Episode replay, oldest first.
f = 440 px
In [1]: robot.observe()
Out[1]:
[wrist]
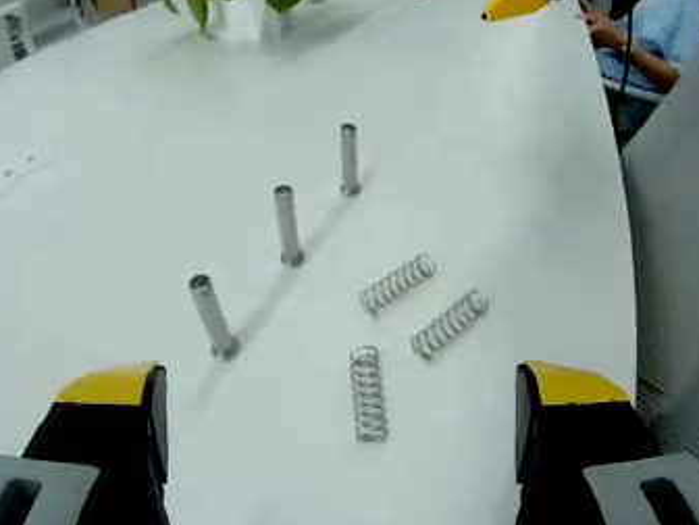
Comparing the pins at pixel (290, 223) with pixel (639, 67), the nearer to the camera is the pins at pixel (290, 223).
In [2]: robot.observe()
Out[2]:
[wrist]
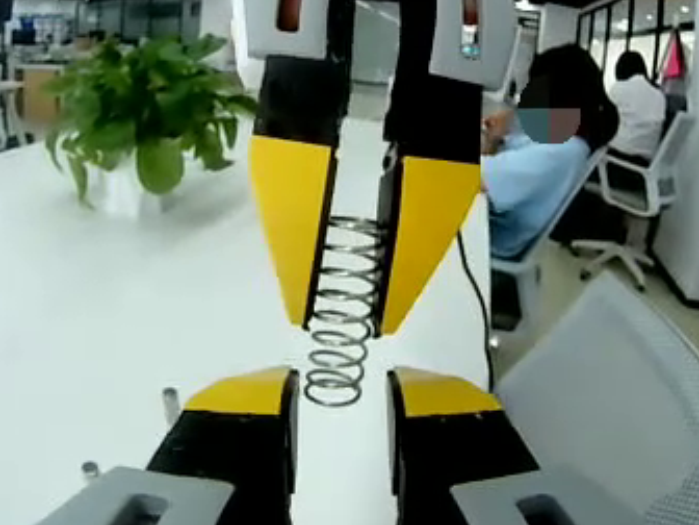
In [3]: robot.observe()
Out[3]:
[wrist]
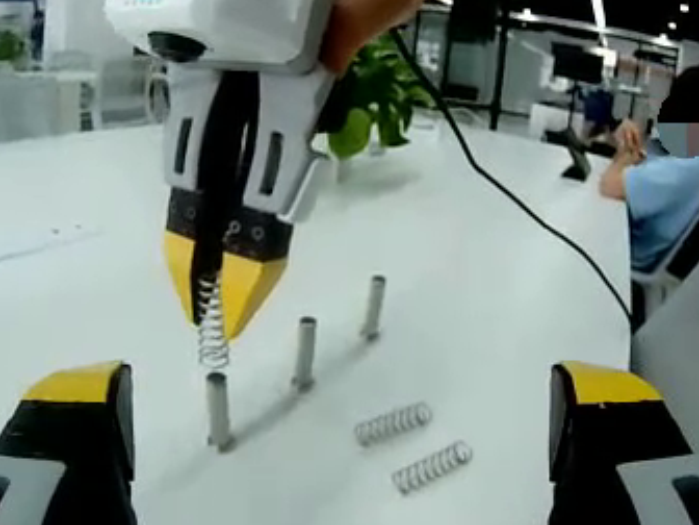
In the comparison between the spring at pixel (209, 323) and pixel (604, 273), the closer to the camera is the spring at pixel (209, 323).
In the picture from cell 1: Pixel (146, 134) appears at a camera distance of 44.0 centimetres.
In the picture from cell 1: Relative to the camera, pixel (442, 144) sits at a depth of 40.8 centimetres.
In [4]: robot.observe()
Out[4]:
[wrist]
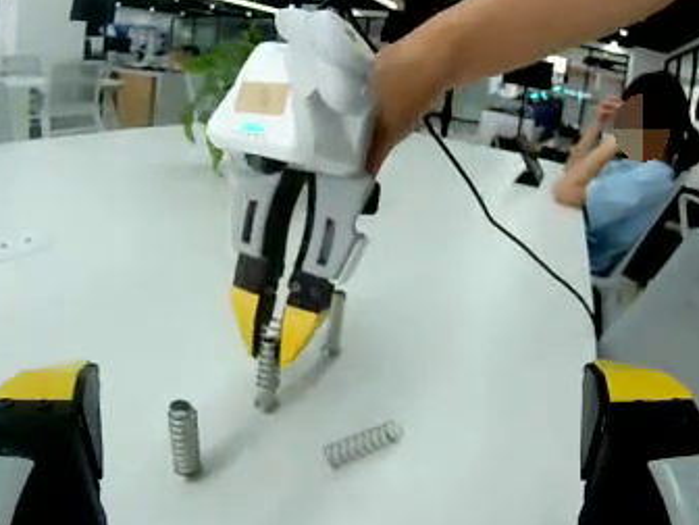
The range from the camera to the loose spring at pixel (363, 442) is 28.2 centimetres.
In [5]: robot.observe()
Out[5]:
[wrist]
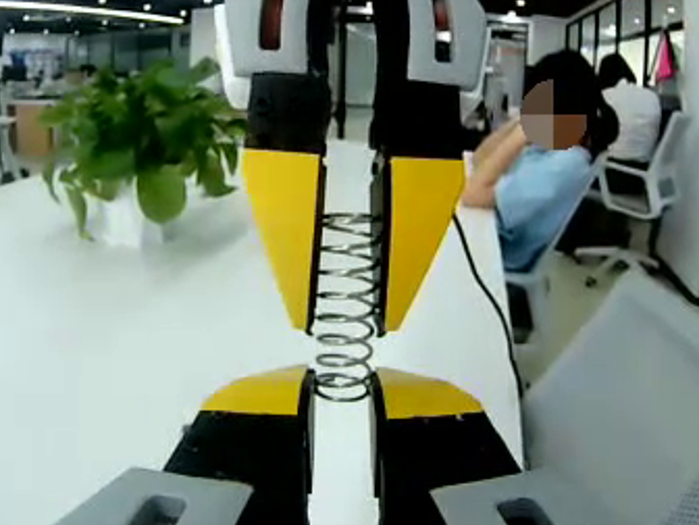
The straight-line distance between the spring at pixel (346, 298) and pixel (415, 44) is 7.3 centimetres.
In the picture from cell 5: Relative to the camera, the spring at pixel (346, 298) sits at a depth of 11.6 centimetres.
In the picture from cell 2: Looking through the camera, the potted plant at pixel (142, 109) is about 55.2 centimetres away.
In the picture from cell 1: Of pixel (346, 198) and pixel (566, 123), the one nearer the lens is pixel (346, 198).
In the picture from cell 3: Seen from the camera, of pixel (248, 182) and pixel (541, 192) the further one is pixel (541, 192).
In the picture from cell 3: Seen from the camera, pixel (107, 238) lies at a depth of 47.3 centimetres.
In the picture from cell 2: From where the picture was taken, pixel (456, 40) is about 10.6 centimetres away.
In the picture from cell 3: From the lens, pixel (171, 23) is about 11.4 centimetres away.
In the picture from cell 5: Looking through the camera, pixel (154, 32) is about 506.7 centimetres away.
